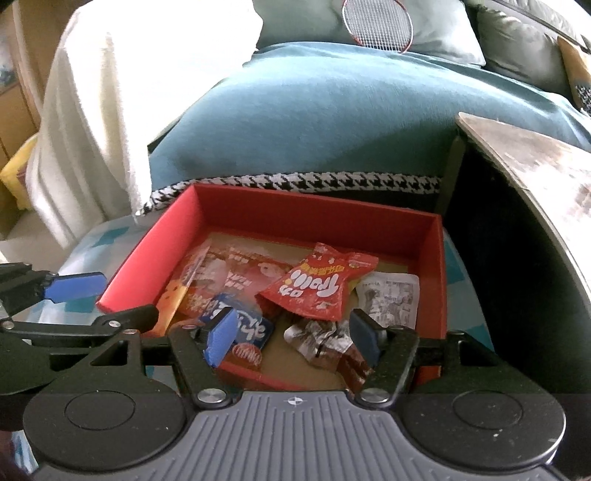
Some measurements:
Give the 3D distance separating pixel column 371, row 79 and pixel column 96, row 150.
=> ~36 cm
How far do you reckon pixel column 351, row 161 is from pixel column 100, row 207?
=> ~40 cm
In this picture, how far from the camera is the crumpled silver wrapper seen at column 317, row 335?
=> ~22 cm
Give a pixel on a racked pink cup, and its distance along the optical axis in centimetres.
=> not found
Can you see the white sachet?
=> yes
